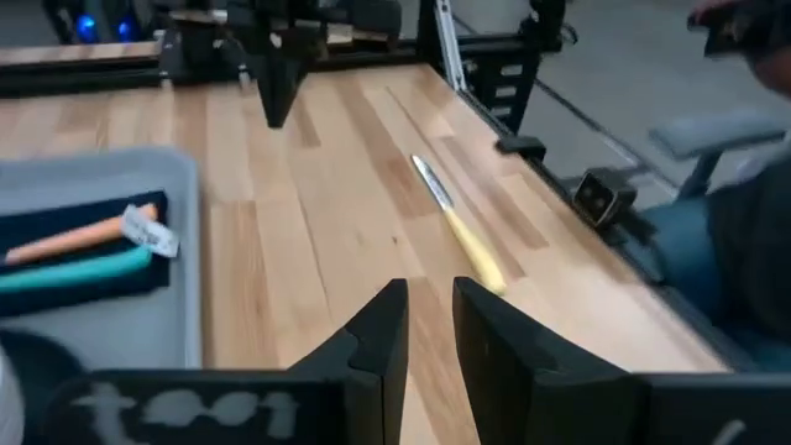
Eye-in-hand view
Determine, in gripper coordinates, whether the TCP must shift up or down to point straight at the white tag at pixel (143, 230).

down

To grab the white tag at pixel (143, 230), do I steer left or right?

left

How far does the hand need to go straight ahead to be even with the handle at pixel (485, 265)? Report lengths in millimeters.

~225 millimeters

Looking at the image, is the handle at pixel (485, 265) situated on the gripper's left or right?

right

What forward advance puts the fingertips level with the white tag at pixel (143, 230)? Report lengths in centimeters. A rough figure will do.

~22 centimeters

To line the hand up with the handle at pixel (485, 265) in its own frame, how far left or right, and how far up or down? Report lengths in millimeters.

right: 66 millimeters, down: 98 millimeters

